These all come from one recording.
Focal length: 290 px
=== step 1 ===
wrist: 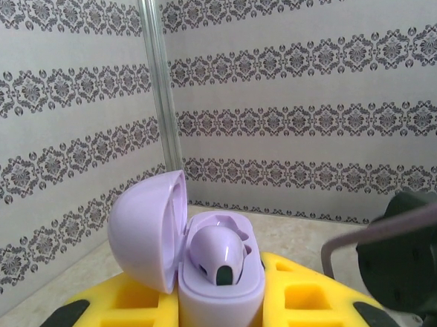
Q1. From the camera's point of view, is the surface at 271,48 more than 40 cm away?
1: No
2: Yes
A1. 2

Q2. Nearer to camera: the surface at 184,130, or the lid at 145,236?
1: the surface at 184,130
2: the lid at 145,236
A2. 2

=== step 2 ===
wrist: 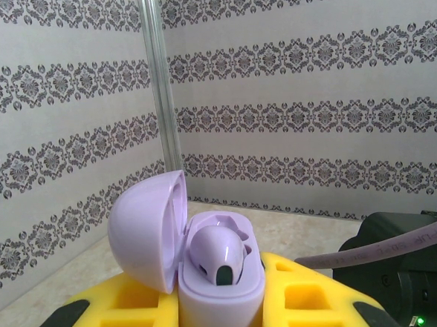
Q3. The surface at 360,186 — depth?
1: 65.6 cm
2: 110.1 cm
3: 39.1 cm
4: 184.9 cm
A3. 1

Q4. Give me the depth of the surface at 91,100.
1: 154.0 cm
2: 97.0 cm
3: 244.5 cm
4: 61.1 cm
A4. 4

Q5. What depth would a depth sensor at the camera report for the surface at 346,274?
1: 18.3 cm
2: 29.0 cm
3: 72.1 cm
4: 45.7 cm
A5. 1

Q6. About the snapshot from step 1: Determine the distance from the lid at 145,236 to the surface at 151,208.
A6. 0.8 cm

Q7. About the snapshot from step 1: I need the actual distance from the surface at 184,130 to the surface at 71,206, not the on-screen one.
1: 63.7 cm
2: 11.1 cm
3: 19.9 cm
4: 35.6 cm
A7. 4

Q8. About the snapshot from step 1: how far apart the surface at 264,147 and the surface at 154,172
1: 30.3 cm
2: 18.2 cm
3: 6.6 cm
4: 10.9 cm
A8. 1

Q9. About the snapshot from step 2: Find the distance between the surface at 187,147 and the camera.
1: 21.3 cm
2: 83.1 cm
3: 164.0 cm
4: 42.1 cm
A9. 2

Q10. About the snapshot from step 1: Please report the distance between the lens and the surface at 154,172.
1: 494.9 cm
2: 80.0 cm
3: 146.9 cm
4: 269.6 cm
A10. 2

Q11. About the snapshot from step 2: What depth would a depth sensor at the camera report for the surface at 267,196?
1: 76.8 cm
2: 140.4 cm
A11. 1

